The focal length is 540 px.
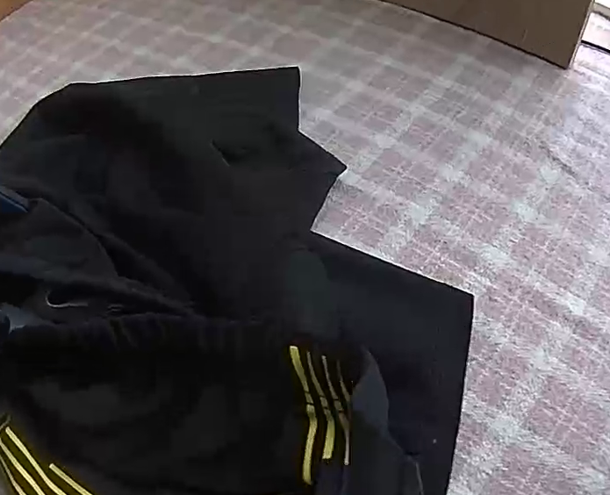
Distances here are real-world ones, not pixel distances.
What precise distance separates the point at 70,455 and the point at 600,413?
238 mm

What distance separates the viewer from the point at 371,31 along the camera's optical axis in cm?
40.9

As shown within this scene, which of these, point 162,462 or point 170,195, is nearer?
point 162,462

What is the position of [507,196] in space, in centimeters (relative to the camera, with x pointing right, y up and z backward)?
(11.4, 3.2, -29.2)

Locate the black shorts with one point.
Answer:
(157, 293)

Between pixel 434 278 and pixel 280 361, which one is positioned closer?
pixel 280 361

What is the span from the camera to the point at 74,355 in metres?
0.208

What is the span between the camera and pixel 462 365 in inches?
9.00

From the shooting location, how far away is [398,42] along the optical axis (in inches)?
15.63

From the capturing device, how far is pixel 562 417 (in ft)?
0.695

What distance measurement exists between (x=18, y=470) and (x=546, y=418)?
0.781 ft

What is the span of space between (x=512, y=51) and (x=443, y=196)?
0.178 meters

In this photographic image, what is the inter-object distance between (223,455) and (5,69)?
448mm

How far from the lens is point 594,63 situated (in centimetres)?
37.8

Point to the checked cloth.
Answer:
(586, 240)

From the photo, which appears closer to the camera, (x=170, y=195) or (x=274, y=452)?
(x=274, y=452)

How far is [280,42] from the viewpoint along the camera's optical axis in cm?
40.7

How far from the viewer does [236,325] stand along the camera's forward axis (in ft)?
0.646

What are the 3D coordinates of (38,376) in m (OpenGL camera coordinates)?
(-0.119, -0.052, -0.213)
